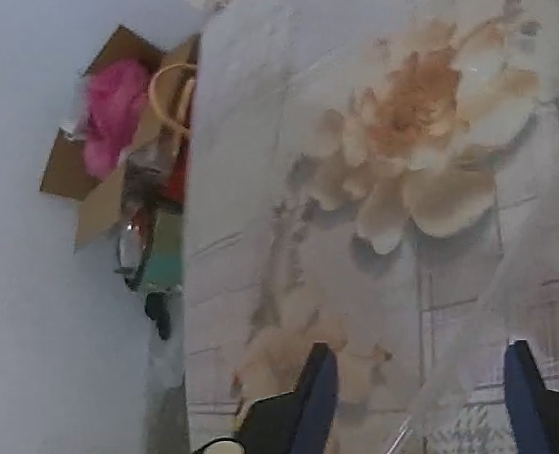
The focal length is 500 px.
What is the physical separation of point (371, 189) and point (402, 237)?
0.101 feet

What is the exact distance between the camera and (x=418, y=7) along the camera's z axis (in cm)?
22.9

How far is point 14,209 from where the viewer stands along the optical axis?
1078mm

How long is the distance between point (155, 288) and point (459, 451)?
0.98 m

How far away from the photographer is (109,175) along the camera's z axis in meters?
1.05

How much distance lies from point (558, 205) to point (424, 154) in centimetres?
6.4

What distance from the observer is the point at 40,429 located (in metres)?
1.03

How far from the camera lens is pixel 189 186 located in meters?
0.36

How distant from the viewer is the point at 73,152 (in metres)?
1.15

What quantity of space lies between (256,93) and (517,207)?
0.22m

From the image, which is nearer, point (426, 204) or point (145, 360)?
point (426, 204)

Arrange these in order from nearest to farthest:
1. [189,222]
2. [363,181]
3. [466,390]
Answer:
1. [466,390]
2. [363,181]
3. [189,222]

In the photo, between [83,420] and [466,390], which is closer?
[466,390]

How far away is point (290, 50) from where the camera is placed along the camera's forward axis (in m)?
0.32

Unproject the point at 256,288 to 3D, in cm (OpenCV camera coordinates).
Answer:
(-1.2, 3.0, 24.8)

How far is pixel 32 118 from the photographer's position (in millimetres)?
1112

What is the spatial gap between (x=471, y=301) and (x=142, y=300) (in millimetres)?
1201

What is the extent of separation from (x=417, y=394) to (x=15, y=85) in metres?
1.23

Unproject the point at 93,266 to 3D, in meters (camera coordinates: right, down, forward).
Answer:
(-0.474, 0.093, 1.198)

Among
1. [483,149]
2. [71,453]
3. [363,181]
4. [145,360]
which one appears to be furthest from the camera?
[145,360]

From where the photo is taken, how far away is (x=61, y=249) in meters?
1.15

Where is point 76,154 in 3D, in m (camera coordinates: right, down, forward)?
(-0.506, -0.172, 1.148)

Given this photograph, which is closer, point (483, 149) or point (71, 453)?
point (483, 149)
